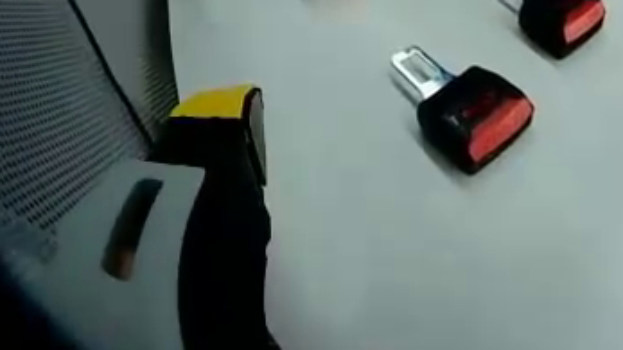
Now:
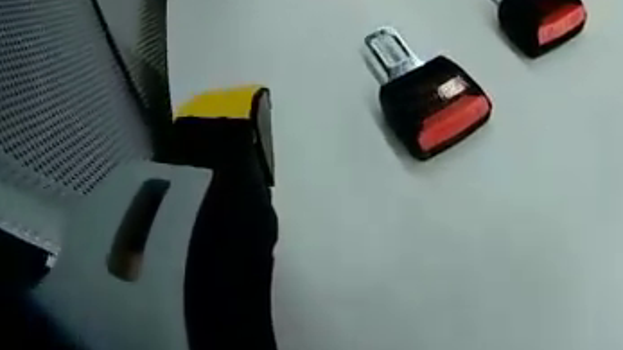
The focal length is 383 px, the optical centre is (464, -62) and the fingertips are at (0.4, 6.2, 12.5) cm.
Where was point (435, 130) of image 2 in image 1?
[484, 139]
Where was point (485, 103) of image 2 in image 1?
[527, 106]
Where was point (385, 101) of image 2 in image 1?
[423, 118]
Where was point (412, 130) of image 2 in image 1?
[459, 142]
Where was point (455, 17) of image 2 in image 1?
[474, 29]
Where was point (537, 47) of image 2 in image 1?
[564, 47]
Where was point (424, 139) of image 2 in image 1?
[474, 149]
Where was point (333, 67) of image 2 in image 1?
[360, 91]
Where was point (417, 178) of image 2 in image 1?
[467, 191]
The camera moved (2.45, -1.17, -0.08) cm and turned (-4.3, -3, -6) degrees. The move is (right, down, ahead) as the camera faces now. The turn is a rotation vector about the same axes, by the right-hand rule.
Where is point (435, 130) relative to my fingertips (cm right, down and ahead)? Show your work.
Match in image 1: (484, 139)
Lens distortion: large, but it has little effect on this depth
Without the rotation = (484, 139) rotated by (4.3, 3, 6) degrees = (484, 106)
Parallax in x = 484 - 435 = 49 px
Pixels from centre = 484 - 464 = 20 px
Depth = (focal length * move right - pixels from centre * move ahead) / parallax = (383 * 2.45 - 20 * (-0.08)) / 49 = (938.35 - (-1.6)) / 49 = 939.95 / 49 = 19.2 cm
Right of the camera: about -1.6 cm
Down from the camera: about 10.6 cm
Offset = (right, down, depth) - fingertips = (-1.6, 10.6, 19.2) - (0.4, 6.2, 12.5) = (-2.0, 4.4, 6.7) cm
Between the fingers? no
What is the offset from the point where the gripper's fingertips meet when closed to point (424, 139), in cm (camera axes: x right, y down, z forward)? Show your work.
Match in image 1: (474, 149)
Lens distortion: large, but it has little effect on this depth
Without the rotation = (474, 149) rotated by (4.3, 3, 6) degrees = (473, 114)
Parallax in x = 473 - 424 = 49 px
Pixels from centre = 473 - 464 = 9 px
Depth = (focal length * move right - pixels from centre * move ahead) / parallax = (383 * 2.45 - 9 * (-0.08)) / 49 = (938.35 - (-0.72)) / 49 = 939.07 / 49 = 19.2 cm
Right of the camera: about -2.2 cm
Down from the camera: about 11.2 cm
Offset = (right, down, depth) - fingertips = (-2.2, 11.2, 19.2) - (0.4, 6.2, 12.5) = (-2.6, 5.0, 6.7) cm
Between the fingers? no
